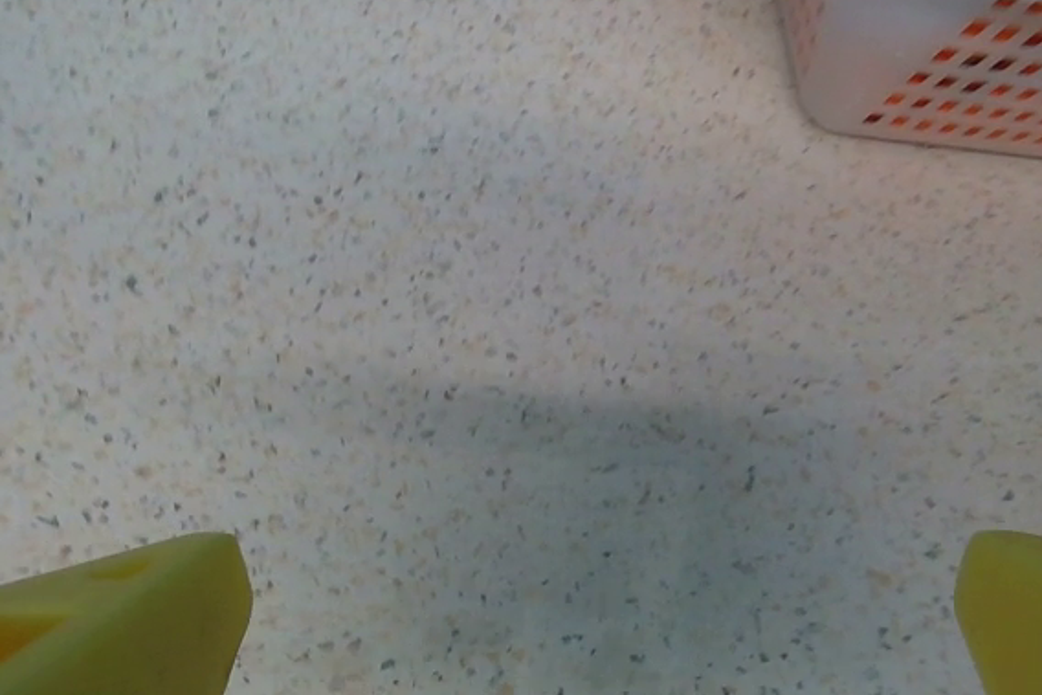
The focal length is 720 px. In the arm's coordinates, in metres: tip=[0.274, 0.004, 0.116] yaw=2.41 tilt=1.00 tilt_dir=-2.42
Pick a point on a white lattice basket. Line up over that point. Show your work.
White lattice basket: pixel (936, 37)
Where the gripper would land: (525, 644)
Gap right in the picture ≈ 0.111 m
Gap up in the picture ≈ 0.161 m
Picture right, in the arm's axes = (cos(yaw), sin(yaw)) = (cos(2.41), sin(2.41)) = (-0.744, 0.668)
Picture up, in the arm's axes = (-sin(yaw), cos(yaw)) = (-0.668, -0.744)
Move = gap right × picture right + gap up × picture up = 0.111 × (-0.744, 0.668) + 0.161 × (-0.668, -0.744) = (-0.190, -0.046) m
New position = tip + move = (0.274, 0.004) + (-0.190, -0.046) = (0.084, -0.042) m
Distance to move = √((-0.190)² + (-0.046)²) = 0.195 m
Lined up before the move (within 0.02 m)? 0.195 ≥ 0.02, so no
